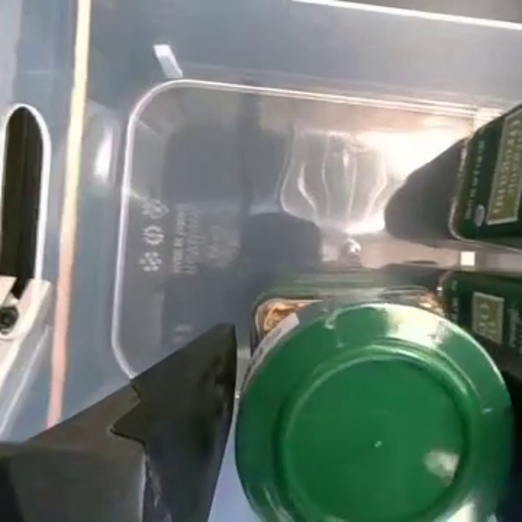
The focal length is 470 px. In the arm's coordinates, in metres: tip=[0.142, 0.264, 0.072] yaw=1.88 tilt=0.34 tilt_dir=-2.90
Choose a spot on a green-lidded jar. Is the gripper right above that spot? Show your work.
Green-lidded jar: pixel (371, 413)
Going straight down, the gripper lands at: (341, 344)
Offset right in the image ≈ 0.001 m
Offset up in the image ≈ -0.004 m
Image right, in the arm's axes = (cos(yaw), sin(yaw)) = (cos(1.88), sin(1.88)) = (-0.304, 0.953)
Image up, in the arm's axes = (-sin(yaw), cos(yaw)) = (-0.953, -0.304)
Move = offset right × image right + offset up × image up = 0.001 × (-0.304, 0.953) + (-0.004) × (-0.953, -0.304) = (0.004, 0.002) m
Goal = tip + move = (0.142, 0.264) + (0.004, 0.002) = (0.146, 0.266) m
Length of the move = √(0.004² + 0.002²) = 0.004 m
Lined up (within 0.02 m)? 0.004 < 0.02, so yes
